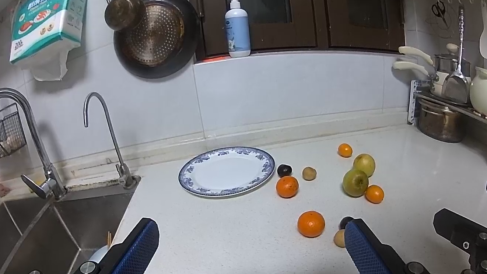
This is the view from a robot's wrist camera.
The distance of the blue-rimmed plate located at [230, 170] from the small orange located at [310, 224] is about 26.5 cm.
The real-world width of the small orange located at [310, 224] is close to 4.0 cm.
